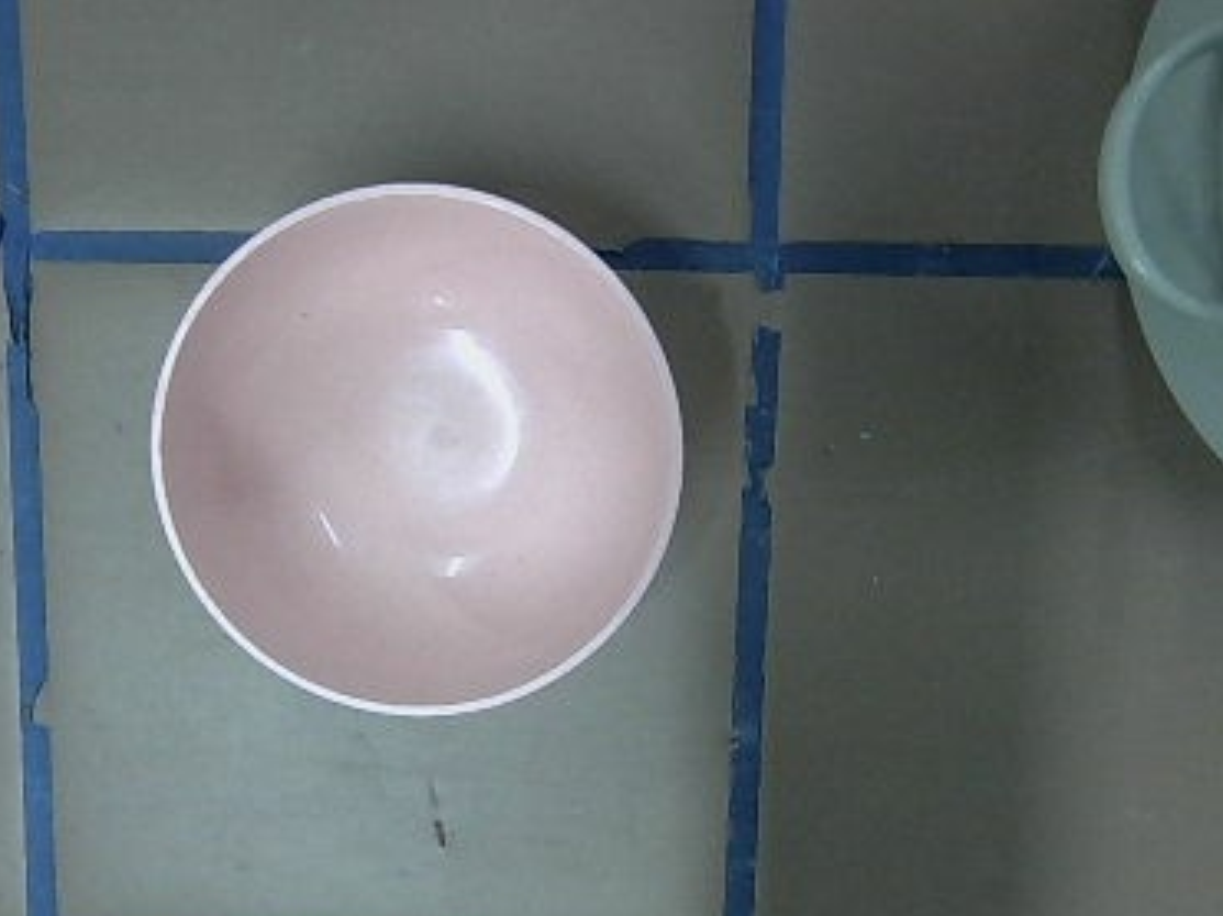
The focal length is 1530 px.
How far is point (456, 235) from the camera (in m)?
0.440
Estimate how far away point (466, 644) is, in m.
0.470
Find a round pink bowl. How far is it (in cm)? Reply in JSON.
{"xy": [417, 436], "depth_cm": 48.6}
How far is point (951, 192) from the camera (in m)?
0.471
